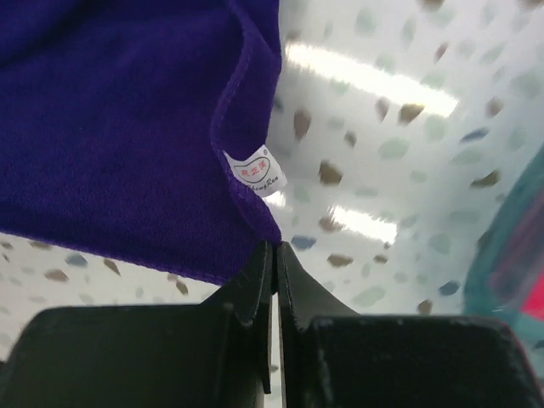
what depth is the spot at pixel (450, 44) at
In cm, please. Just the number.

20.9

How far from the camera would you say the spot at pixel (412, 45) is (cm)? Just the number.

21.0

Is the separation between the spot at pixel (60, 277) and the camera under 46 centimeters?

yes

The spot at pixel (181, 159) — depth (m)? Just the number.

0.206

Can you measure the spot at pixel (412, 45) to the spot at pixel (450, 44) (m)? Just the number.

0.024

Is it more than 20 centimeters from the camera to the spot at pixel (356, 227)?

yes

